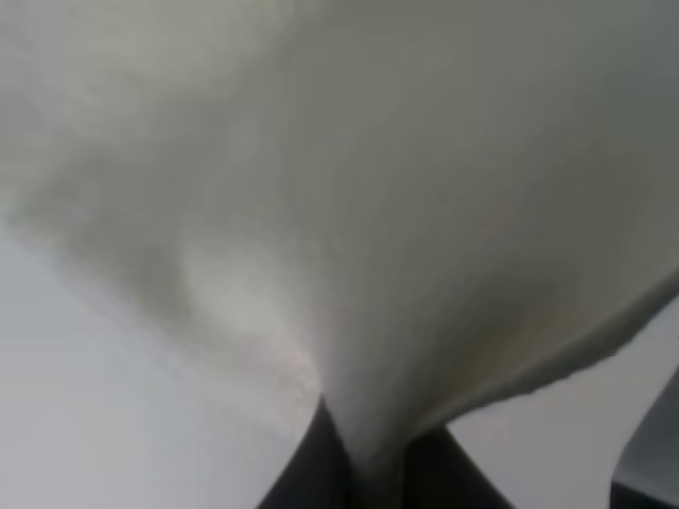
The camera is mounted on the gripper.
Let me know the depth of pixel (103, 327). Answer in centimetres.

Approx. 21.2 cm.

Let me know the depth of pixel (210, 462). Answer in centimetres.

Approx. 23.4 cm.

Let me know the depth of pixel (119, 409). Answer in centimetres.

Approx. 22.5 cm.

